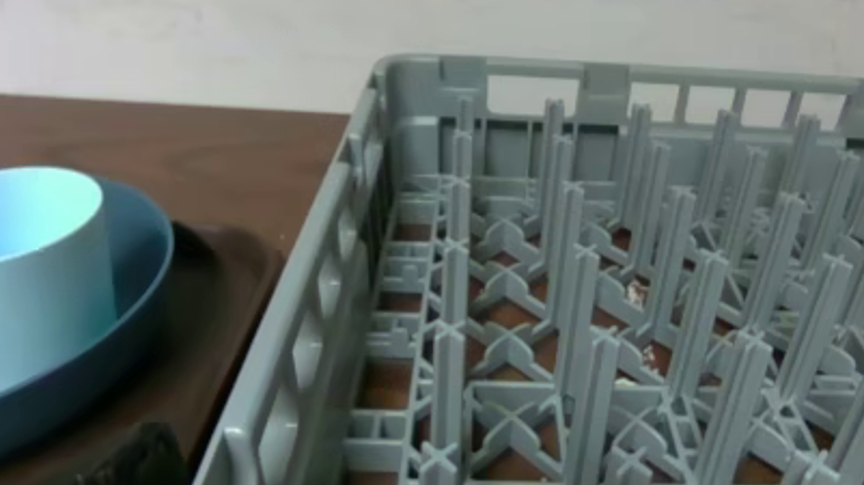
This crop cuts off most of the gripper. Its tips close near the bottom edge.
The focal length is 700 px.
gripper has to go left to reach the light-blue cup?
yep
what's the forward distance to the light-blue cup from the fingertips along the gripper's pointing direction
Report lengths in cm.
16.0
